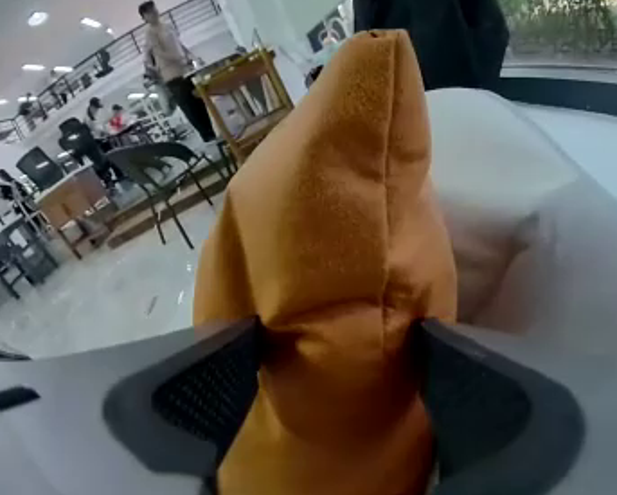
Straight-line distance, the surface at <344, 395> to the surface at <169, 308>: 1214 millimetres.
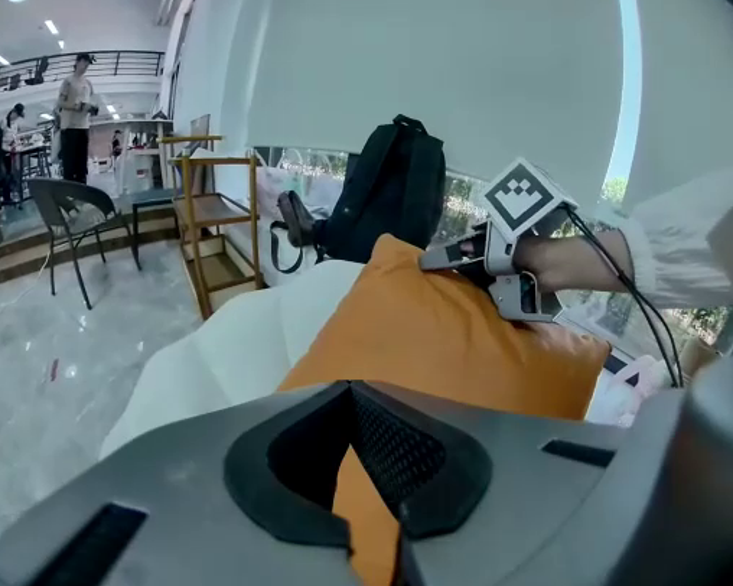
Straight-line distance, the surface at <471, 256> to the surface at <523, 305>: 79 millimetres.
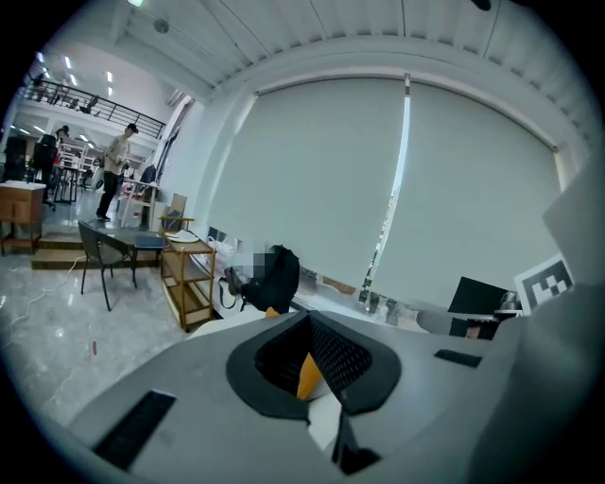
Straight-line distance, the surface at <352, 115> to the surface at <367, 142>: 295 millimetres.
